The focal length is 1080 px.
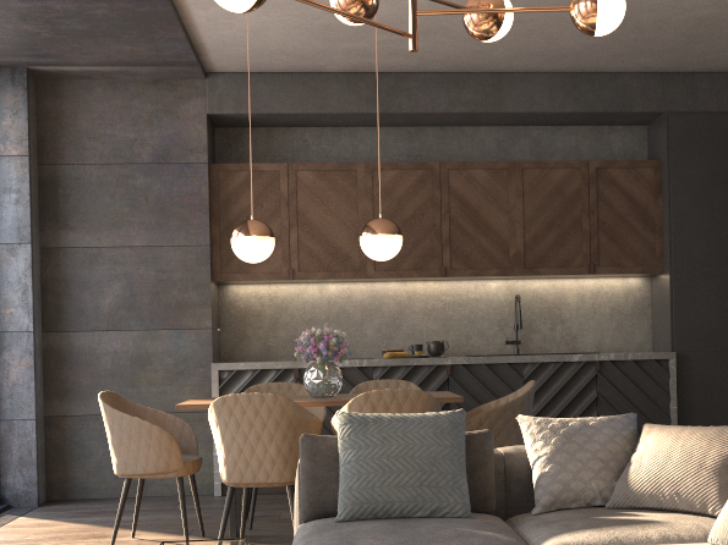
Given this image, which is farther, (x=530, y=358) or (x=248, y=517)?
(x=530, y=358)

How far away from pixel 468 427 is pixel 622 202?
3.20m

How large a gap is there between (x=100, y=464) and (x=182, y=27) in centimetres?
313

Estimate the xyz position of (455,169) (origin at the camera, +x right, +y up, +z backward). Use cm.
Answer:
(69, 77, -815)

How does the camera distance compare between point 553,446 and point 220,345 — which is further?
point 220,345

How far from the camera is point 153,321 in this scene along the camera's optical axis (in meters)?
7.87

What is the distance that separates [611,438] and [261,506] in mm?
3406

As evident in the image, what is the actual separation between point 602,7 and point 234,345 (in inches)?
206

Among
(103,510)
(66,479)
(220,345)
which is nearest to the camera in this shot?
(103,510)

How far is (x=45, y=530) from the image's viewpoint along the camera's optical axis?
641cm

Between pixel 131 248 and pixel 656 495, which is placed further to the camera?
pixel 131 248

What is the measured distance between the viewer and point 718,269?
26.2 feet

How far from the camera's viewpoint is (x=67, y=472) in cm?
778

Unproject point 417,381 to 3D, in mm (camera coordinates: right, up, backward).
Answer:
(391, -795, -7798)

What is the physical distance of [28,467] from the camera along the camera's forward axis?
7.45 meters

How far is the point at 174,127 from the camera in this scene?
7976mm

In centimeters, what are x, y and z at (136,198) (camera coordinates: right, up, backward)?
(-162, 52, -793)

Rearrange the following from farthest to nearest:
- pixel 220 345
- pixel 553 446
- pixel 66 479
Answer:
pixel 220 345 → pixel 66 479 → pixel 553 446

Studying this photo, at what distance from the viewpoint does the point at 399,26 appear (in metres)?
6.93

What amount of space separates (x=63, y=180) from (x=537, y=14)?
11.7 feet

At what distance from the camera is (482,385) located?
307 inches

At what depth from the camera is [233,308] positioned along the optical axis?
8381 mm

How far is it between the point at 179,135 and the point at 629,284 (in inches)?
143
